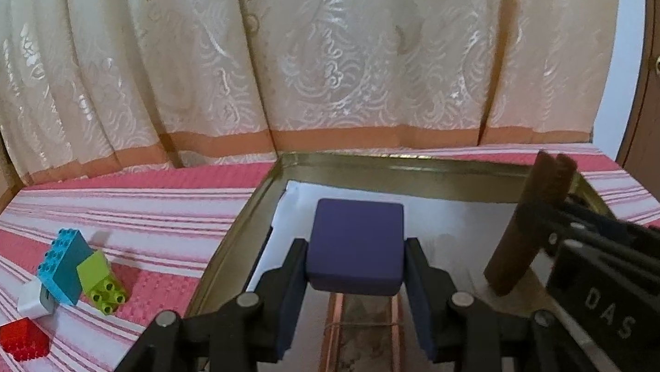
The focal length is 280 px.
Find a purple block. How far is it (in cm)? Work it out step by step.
Pixel: (357, 245)
Edges: (352, 294), (359, 200)
Apparent size = √((359 - 352)² + (294 - 200)²) = 94 px
Real size ≈ 4.0 cm
Depth = focal length × real size / apparent size = 280 × 4.0 / 94 = 11.9 cm
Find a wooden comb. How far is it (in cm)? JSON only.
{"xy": [511, 260], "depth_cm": 14.9}
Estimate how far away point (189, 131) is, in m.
0.317
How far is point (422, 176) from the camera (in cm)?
24.7
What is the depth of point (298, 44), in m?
0.271
